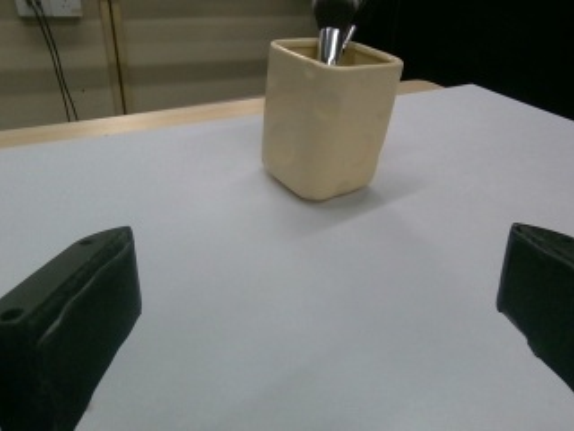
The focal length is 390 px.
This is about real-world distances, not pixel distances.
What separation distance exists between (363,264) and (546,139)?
0.385 m

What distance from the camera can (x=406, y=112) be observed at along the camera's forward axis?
20.48 inches

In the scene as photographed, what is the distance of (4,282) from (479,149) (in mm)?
457

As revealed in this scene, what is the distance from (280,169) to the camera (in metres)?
0.318

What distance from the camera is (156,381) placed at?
17.9 cm

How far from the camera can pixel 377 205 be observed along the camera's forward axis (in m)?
0.325

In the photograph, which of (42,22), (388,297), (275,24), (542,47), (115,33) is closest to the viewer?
(388,297)

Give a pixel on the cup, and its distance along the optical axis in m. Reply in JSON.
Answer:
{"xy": [330, 115], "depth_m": 0.267}

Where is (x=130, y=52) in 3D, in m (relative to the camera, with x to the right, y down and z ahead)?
(-0.549, -0.567, 1.343)

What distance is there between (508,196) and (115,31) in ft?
4.406

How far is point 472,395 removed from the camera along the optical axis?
191 mm

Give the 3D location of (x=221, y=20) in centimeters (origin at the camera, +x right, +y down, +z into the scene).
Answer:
(-25.2, -74.5, 147.8)

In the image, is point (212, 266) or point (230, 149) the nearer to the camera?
point (212, 266)

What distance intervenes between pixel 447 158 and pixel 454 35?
1.047 meters

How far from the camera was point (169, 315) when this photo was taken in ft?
0.692

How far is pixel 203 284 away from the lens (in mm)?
232

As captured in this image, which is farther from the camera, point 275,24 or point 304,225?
point 275,24

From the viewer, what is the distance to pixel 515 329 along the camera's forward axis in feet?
0.755
